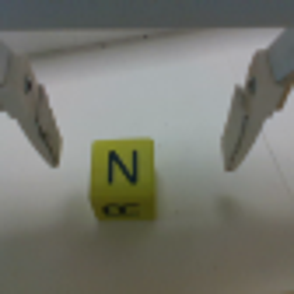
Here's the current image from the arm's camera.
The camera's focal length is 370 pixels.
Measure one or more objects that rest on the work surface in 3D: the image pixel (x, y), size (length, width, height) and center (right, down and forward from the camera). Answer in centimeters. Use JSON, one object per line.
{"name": "yellow letter cube", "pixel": [120, 169], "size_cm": [3.5, 3.3, 3.3], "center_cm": [-1.3, 2.0, 20.6]}

